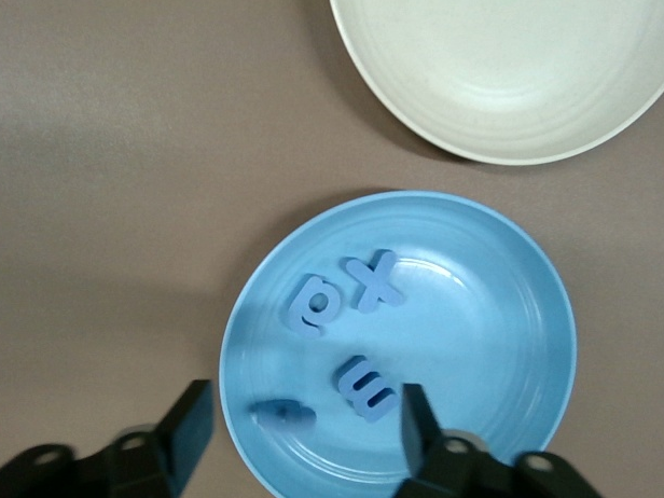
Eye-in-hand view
what depth is the spot at pixel (33, 143) at
a: 21 cm
b: 44 cm
Answer: a: 21 cm
am i right that the spot at pixel (471, 249) is further from camera than the spot at pixel (589, 419)
a: Yes
b: No
Answer: b: No
How much distance separates the camera from the spot at pixel (378, 152)?
a: 13 cm
b: 23 cm
c: 41 cm
Answer: b: 23 cm
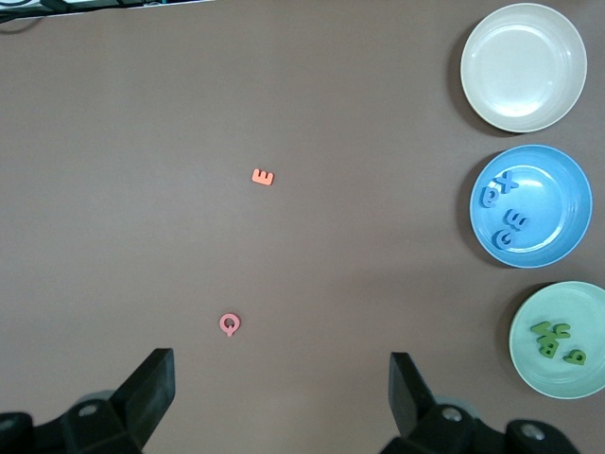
what depth is the spot at pixel (76, 351) at
a: 92 cm
b: 62 cm
c: 42 cm
Answer: b: 62 cm
How much distance separates the camera from the spot at pixel (97, 378)?
a: 9 cm
b: 17 cm
c: 63 cm
d: 33 cm
Answer: c: 63 cm
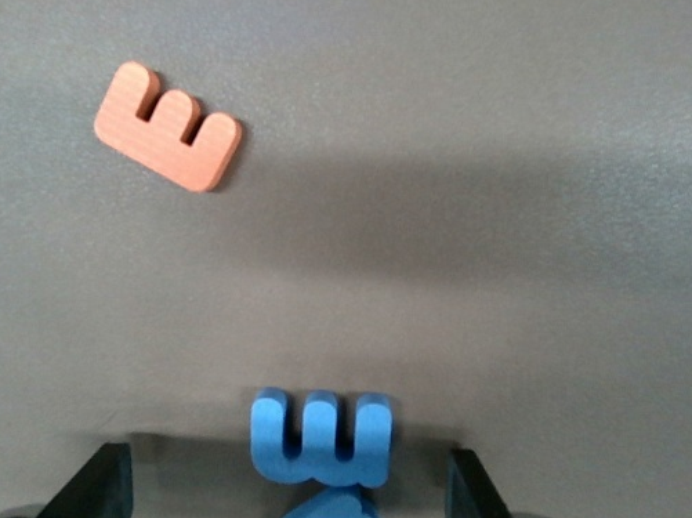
what depth is the spot at pixel (397, 376) at
a: 26 cm
b: 14 cm
c: 48 cm
d: 8 cm
Answer: b: 14 cm
How much distance separates the camera from the spot at pixel (75, 391)?
a: 5 cm
b: 9 cm
c: 24 cm
d: 14 cm
Answer: d: 14 cm
